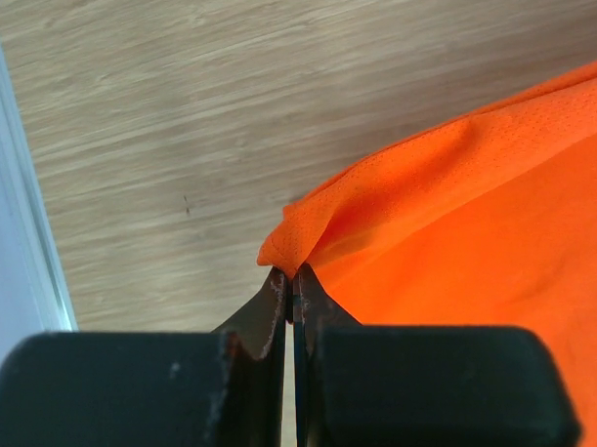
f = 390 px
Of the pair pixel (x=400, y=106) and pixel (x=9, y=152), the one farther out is pixel (x=9, y=152).
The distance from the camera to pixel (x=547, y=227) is 8.5 inches.
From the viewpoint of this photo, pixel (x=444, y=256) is 8.9 inches away.
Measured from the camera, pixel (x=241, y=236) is 10.0 inches away.
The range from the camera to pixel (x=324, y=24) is 8.9 inches.
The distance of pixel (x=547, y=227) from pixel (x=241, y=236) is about 7.2 inches.
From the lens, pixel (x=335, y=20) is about 8.9 inches away.
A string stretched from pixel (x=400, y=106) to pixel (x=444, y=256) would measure 3.6 inches.
